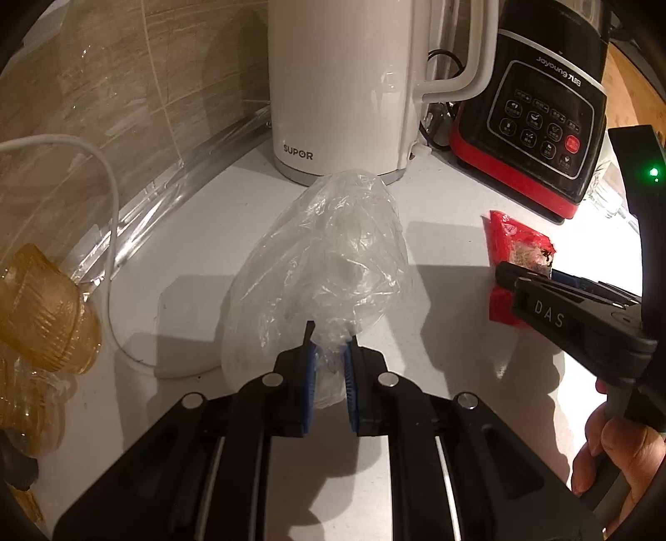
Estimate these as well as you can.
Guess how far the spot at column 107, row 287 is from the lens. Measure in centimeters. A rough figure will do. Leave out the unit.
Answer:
16
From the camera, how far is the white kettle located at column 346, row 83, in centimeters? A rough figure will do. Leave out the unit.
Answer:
15
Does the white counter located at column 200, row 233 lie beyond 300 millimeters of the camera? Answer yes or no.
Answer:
No
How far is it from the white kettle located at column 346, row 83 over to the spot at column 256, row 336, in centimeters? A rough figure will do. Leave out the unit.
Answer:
18
